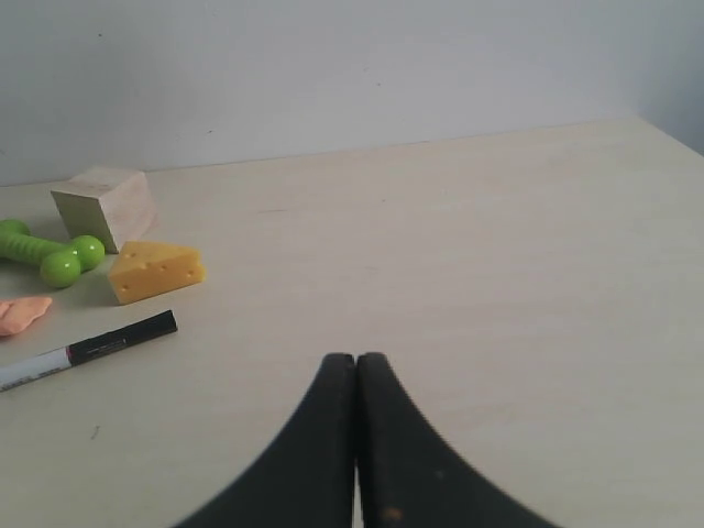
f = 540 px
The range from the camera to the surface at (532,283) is 0.431m.
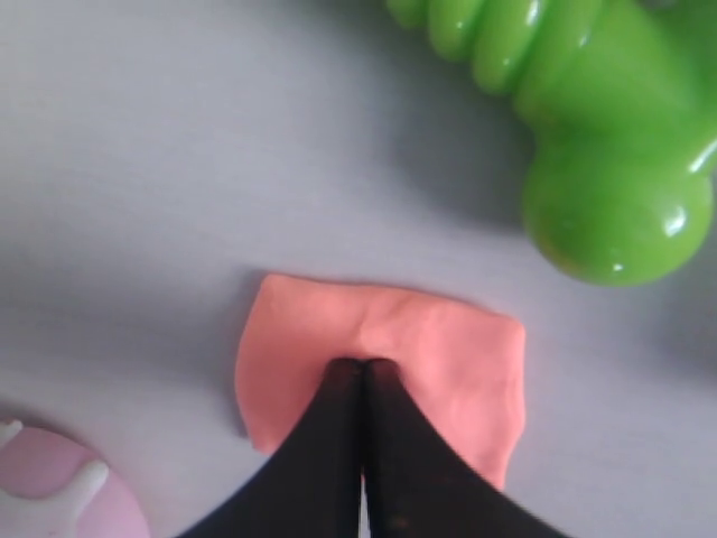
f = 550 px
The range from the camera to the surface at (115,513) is 0.126m.
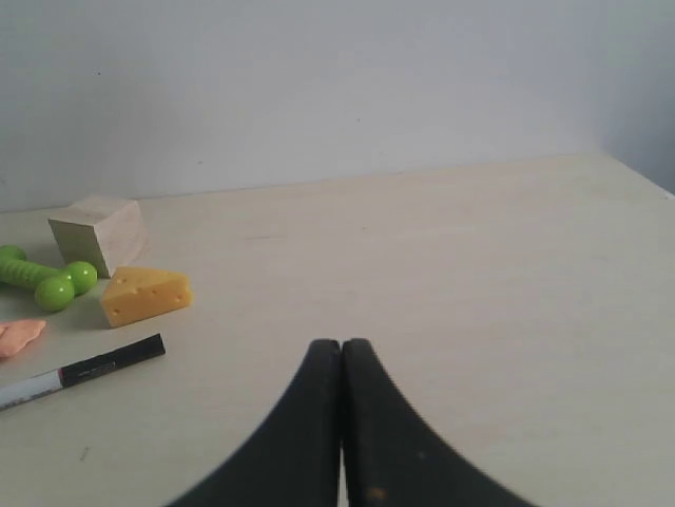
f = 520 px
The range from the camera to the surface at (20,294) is 0.509m.
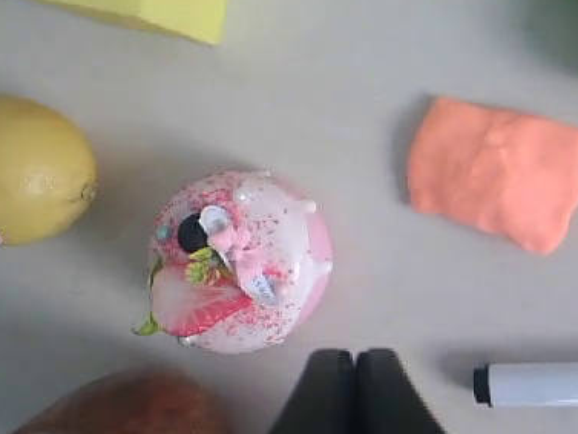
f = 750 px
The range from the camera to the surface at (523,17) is 0.272m.
